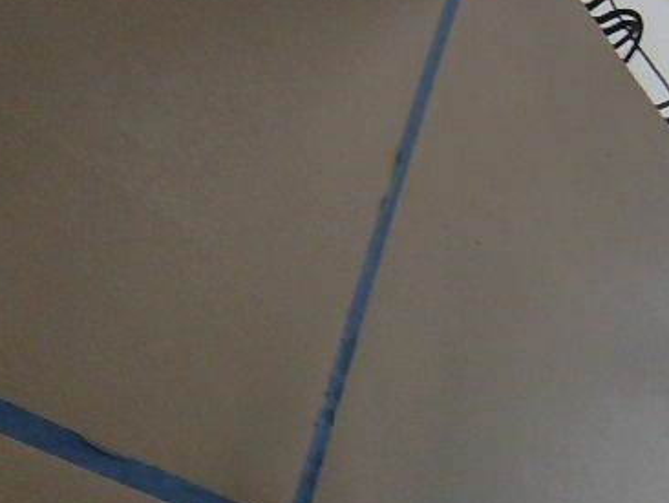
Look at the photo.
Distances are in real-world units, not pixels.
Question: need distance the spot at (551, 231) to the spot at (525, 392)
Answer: 0.105 metres

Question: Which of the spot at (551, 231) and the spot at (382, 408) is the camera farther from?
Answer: the spot at (551, 231)

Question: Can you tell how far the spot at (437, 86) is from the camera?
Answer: 0.463 metres

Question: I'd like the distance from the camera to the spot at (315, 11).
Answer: 0.401 metres

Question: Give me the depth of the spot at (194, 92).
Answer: 0.349 metres

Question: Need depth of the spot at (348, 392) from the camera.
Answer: 0.398 metres

